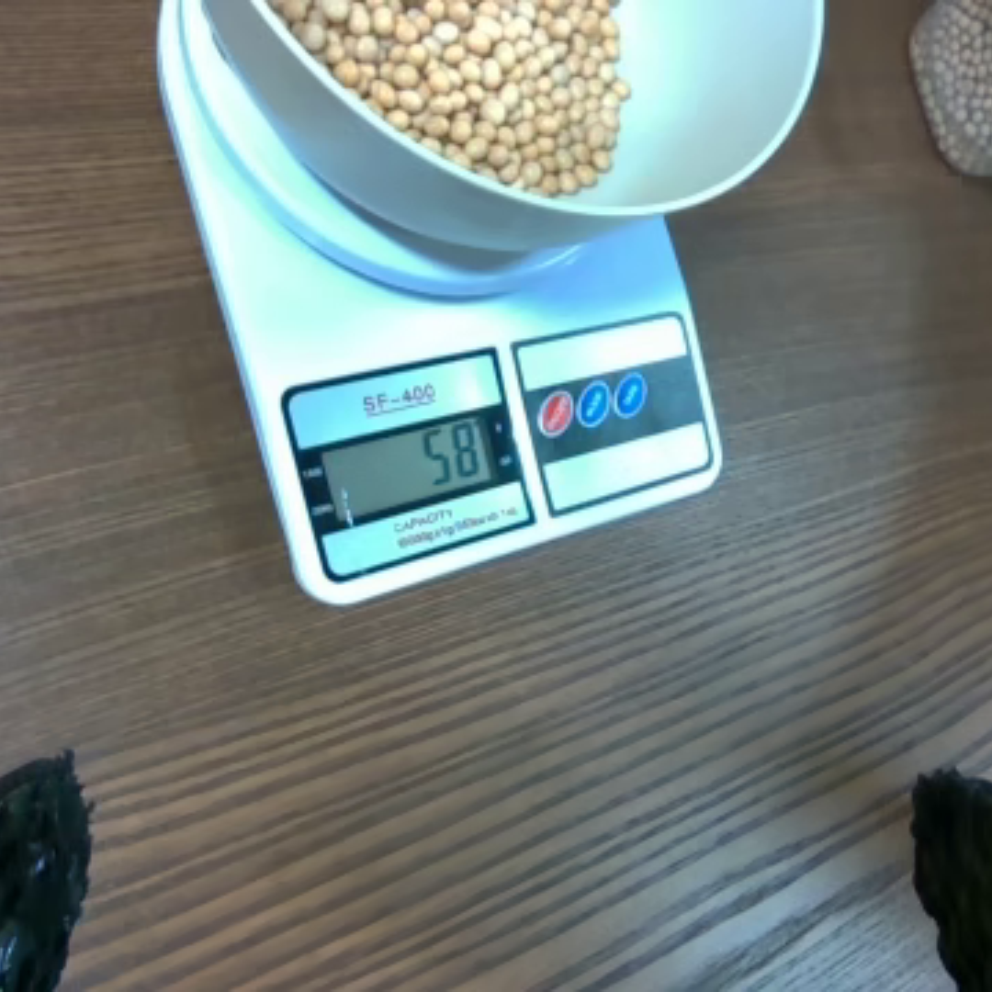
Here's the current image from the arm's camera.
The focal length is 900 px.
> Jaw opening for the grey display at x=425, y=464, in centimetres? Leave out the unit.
2.0
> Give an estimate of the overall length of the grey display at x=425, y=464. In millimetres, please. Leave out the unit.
49
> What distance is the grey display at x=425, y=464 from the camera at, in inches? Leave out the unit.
10.3
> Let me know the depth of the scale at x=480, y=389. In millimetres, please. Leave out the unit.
270
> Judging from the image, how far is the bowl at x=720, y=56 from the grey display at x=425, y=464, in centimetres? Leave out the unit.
14.8
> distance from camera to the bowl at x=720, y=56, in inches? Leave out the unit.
10.3
